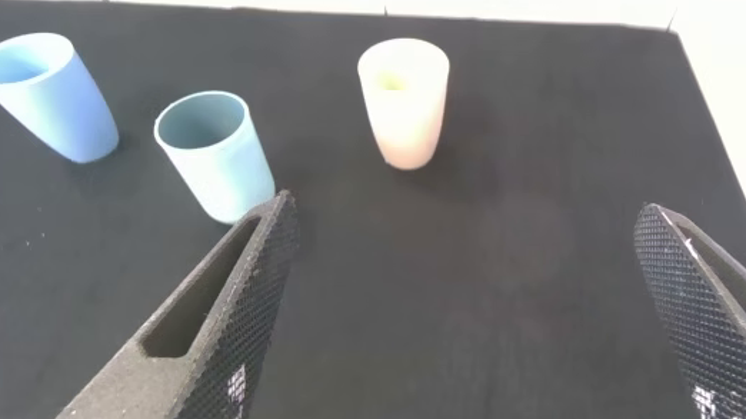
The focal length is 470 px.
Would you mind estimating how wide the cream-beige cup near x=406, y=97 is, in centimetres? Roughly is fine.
7 centimetres
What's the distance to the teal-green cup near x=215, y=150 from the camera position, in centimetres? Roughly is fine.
35 centimetres
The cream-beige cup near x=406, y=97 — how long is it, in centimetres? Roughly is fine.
12 centimetres
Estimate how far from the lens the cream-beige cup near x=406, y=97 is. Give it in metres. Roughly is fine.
0.39 metres
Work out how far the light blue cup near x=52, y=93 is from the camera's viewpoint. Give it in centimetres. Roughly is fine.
41 centimetres
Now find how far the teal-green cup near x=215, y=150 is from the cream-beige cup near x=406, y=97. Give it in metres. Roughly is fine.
0.16 metres
